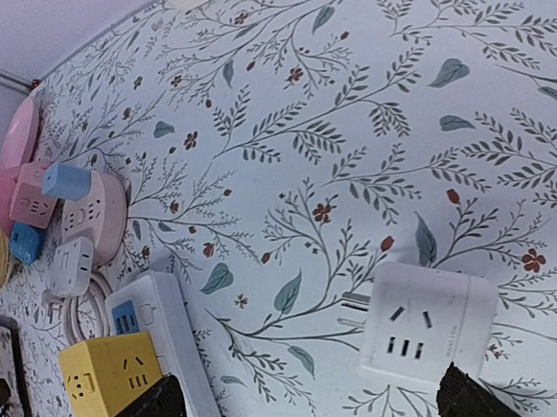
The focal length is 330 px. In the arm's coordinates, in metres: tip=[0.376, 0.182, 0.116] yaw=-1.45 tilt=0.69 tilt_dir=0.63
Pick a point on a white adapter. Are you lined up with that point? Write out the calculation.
White adapter: at (426, 327)
Going straight down, the gripper lands at: (353, 358)
Gap right in the picture: about 0.033 m
Gap up in the picture: about 0.014 m
Picture right, in the arm's axes = (cos(yaw), sin(yaw)) = (cos(-1.45), sin(-1.45)) = (0.121, -0.993)
Picture up, in the arm's axes = (-sin(yaw), cos(yaw)) = (0.993, 0.121)
Move = gap right * picture right + gap up * picture up = 0.033 * (0.121, -0.993) + 0.014 * (0.993, 0.121) = (0.018, -0.031) m
Target = tip + move = (0.376, 0.182) + (0.018, -0.031) = (0.394, 0.151) m
Distance to move = sqrt(0.018^2 + (-0.031)^2) = 0.036 m
Lined up (within 0.02 m)? 0.036 >= 0.02, so no
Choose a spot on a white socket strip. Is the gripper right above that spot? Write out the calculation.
White socket strip: at (176, 321)
Going straight down, the gripper lands at: (353, 358)
Gap right in the picture: about -0.147 m
Gap up in the picture: about 0.005 m
Picture right, in the arm's axes = (cos(yaw), sin(yaw)) = (cos(-1.45), sin(-1.45)) = (0.121, -0.993)
Picture up, in the arm's axes = (-sin(yaw), cos(yaw)) = (0.993, 0.121)
Move = gap right * picture right + gap up * picture up = -0.147 * (0.121, -0.993) + 0.005 * (0.993, 0.121) = (-0.013, 0.147) m
Target = tip + move = (0.376, 0.182) + (-0.013, 0.147) = (0.363, 0.329) m
Distance to move = sqrt((-0.013)^2 + 0.147^2) = 0.148 m
Lined up (within 0.02 m)? 0.148 >= 0.02, so no
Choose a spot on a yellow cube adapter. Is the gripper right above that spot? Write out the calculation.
Yellow cube adapter: at (109, 377)
Going straight down, the gripper lands at: (353, 358)
Gap right in the picture: about -0.158 m
Gap up in the picture: about -0.031 m
Picture right, in the arm's axes = (cos(yaw), sin(yaw)) = (cos(-1.45), sin(-1.45)) = (0.121, -0.993)
Picture up, in the arm's axes = (-sin(yaw), cos(yaw)) = (0.993, 0.121)
Move = gap right * picture right + gap up * picture up = -0.158 * (0.121, -0.993) + (-0.031) * (0.993, 0.121) = (-0.050, 0.153) m
Target = tip + move = (0.376, 0.182) + (-0.050, 0.153) = (0.326, 0.335) m
Distance to move = sqrt((-0.050)^2 + 0.153^2) = 0.161 m
Lined up (within 0.02 m)? 0.161 >= 0.02, so no
